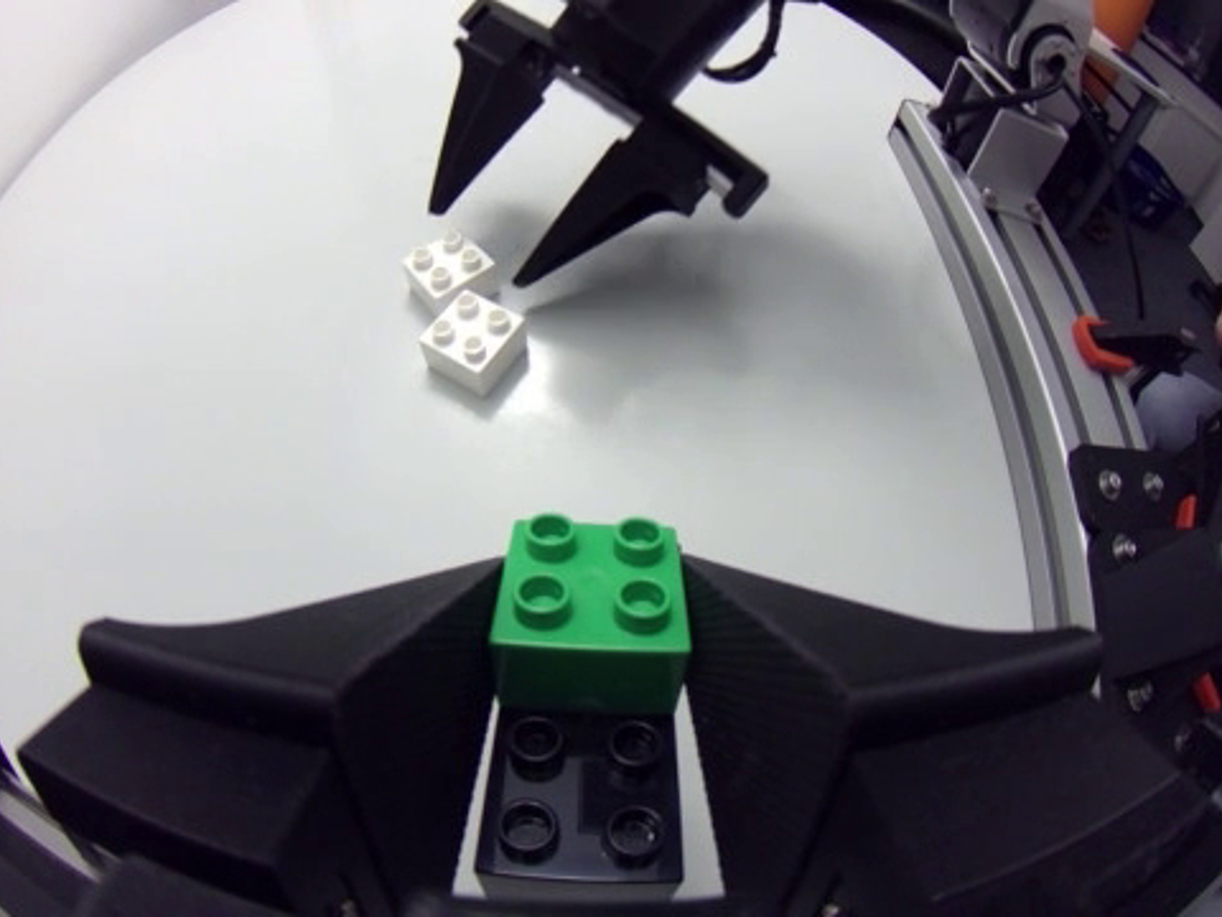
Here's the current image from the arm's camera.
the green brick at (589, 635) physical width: 3.0 cm.
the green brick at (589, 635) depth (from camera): 8.3 cm.
